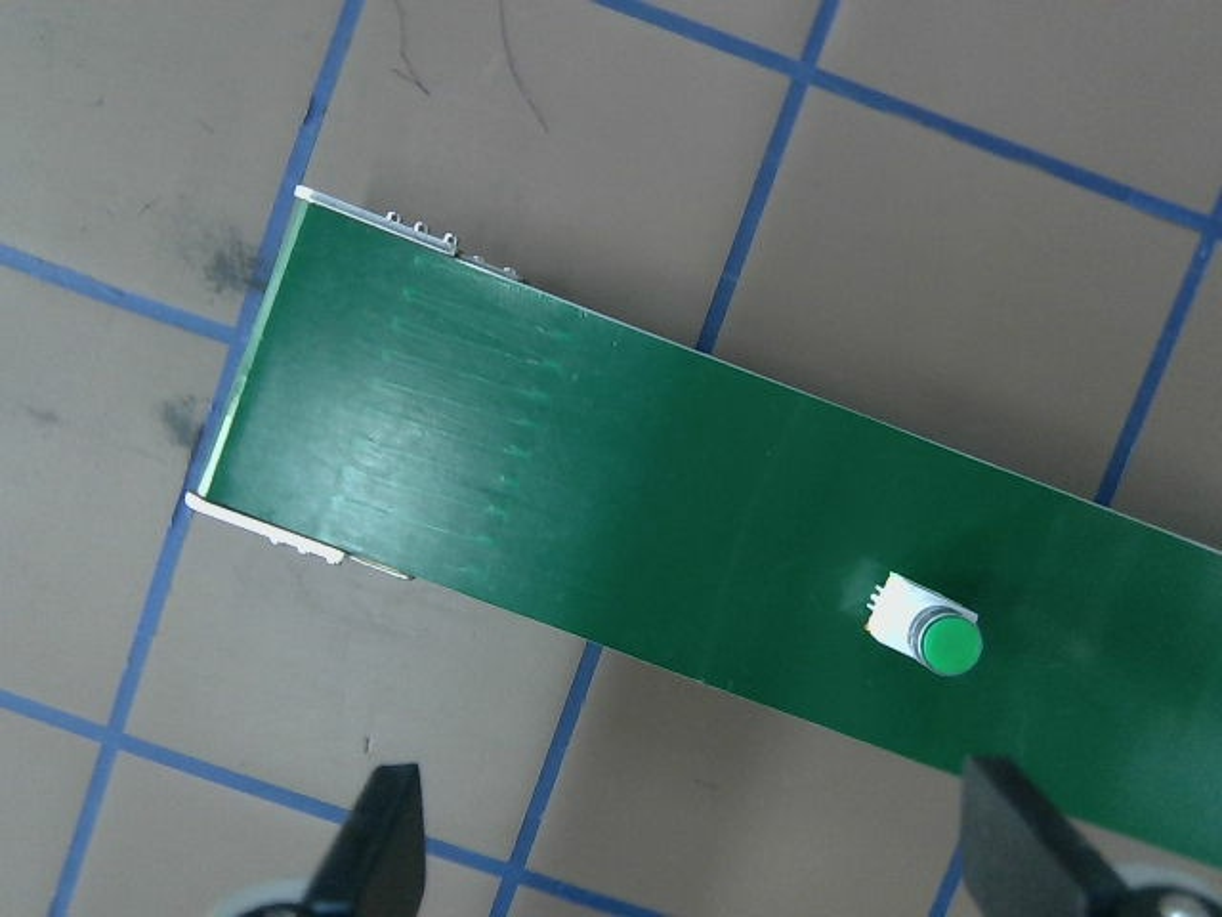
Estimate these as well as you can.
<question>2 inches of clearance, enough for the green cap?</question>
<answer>yes</answer>
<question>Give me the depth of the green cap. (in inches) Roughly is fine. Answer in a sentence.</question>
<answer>The green cap sits 15 inches from the camera.</answer>
